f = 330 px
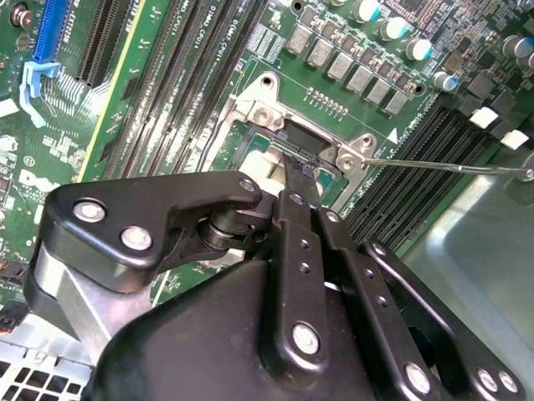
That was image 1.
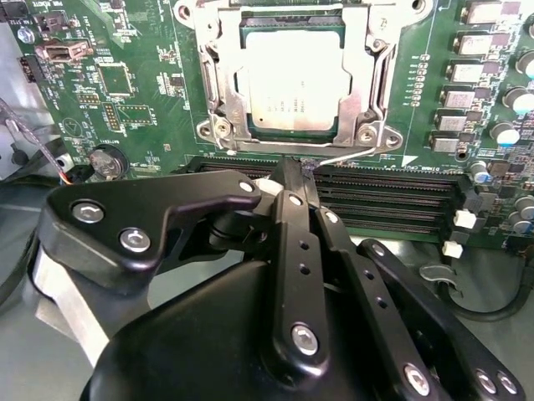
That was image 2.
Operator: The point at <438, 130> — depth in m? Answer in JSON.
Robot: {"answer_m": 0.146}
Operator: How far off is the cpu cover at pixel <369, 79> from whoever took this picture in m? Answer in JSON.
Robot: {"answer_m": 0.136}
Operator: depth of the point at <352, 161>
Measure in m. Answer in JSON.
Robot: {"answer_m": 0.167}
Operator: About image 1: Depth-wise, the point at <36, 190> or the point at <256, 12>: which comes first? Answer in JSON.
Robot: {"answer": "point at <256, 12>"}
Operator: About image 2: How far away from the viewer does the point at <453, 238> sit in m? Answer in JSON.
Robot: {"answer_m": 0.159}
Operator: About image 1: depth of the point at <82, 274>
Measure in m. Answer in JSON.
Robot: {"answer_m": 0.067}
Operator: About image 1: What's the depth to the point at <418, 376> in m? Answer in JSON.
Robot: {"answer_m": 0.066}
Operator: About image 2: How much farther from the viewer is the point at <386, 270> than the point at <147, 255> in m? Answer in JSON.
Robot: {"answer_m": 0.036}
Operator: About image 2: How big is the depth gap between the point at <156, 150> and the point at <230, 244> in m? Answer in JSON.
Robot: {"answer_m": 0.077}
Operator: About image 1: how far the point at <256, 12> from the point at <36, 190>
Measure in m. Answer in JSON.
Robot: {"answer_m": 0.136}
